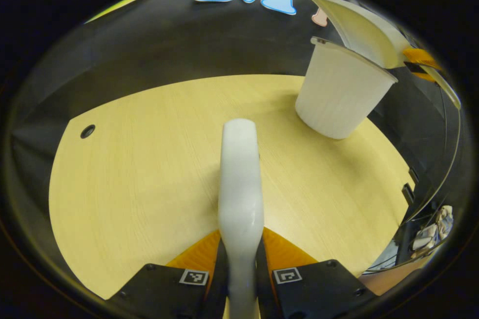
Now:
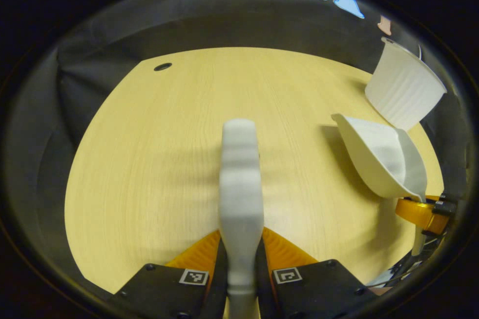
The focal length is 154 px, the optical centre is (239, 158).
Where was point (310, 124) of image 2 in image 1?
hidden
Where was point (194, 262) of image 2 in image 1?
on the gripper
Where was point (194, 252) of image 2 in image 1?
on the gripper
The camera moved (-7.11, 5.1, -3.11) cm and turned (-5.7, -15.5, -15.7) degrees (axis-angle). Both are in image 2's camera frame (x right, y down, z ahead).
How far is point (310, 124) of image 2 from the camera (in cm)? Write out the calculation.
Same point in image 1: hidden, so can't triangulate
Depth ≈ 25.3 cm
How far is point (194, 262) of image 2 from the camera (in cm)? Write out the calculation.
Same point in image 1: it moves with the camera, so can't triangulate
Depth ≈ 8.1 cm
